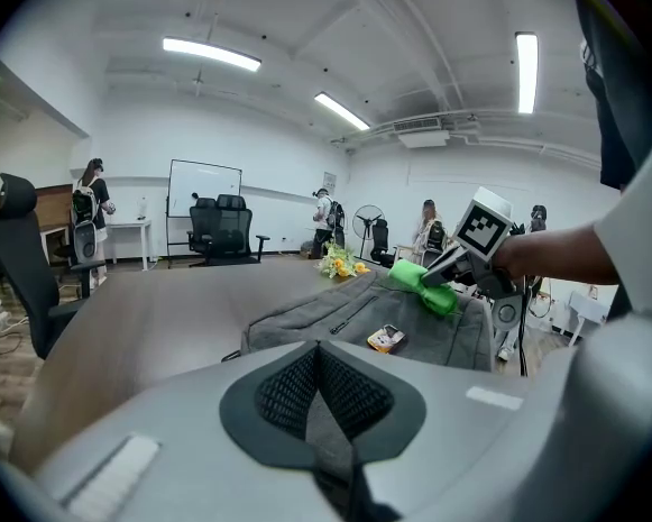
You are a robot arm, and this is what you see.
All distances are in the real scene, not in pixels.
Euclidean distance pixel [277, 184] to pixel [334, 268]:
3.27 meters
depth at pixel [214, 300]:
0.35 meters
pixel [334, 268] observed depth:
0.67 meters
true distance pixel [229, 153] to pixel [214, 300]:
3.31 meters
